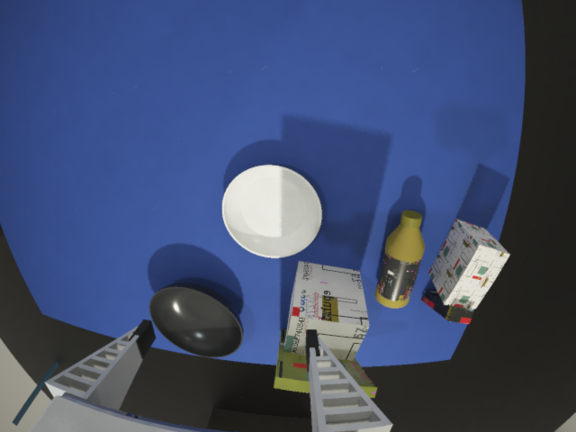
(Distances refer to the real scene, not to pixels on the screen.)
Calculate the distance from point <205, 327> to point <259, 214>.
about 29.1 cm

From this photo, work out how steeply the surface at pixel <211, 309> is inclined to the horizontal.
about 0 deg

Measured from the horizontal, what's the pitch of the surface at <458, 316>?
about 22 deg

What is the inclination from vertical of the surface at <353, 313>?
about 0 deg

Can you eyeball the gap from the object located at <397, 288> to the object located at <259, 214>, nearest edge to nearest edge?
about 10.1 cm

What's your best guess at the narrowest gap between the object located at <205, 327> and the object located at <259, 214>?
about 10.1 cm

